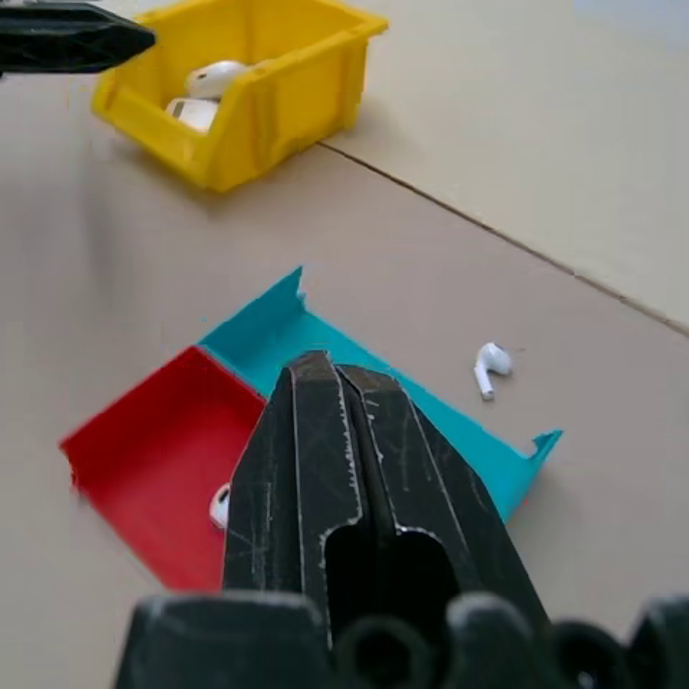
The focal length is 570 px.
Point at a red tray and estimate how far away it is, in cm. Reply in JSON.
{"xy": [150, 460], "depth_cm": 25.2}
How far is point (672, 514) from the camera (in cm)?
23.9
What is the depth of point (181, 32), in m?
0.403
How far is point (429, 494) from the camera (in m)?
0.062
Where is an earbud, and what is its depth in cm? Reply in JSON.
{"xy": [494, 359], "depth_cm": 28.5}
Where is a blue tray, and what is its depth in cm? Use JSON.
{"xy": [274, 329], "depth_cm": 30.3}
